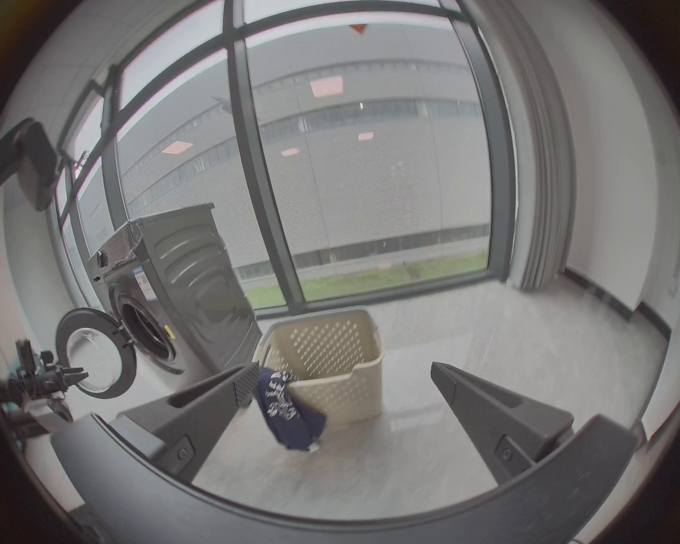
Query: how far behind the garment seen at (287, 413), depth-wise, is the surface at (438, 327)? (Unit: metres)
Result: 0.494
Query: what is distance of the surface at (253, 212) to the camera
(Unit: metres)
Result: 1.041
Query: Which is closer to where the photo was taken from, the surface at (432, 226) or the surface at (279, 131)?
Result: surface at (279, 131)
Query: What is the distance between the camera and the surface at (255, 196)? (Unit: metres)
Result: 0.877
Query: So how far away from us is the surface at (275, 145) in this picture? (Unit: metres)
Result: 0.904
